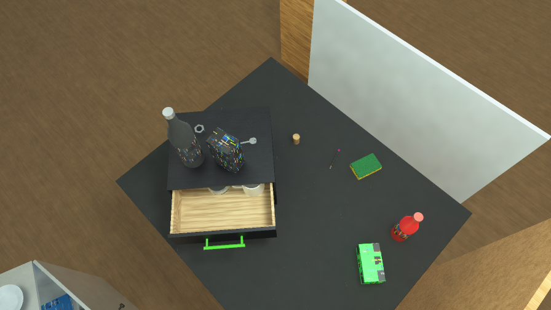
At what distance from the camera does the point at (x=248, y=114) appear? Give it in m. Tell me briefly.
About 1.34 metres from the camera.
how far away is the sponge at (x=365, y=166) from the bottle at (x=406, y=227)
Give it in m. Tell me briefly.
Roughly 0.32 metres.
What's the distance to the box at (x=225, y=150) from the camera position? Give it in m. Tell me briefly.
About 1.10 metres from the camera.
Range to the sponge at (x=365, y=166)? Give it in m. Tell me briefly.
Its depth is about 1.47 metres.
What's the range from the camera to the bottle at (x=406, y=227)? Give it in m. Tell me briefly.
That's 1.23 metres.
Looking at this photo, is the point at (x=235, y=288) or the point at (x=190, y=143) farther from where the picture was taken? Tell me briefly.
The point at (x=235, y=288) lies farther out.
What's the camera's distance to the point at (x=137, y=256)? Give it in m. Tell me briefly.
The camera is 2.25 metres from the point at (x=137, y=256).
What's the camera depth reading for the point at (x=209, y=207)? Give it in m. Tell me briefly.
About 1.31 metres.
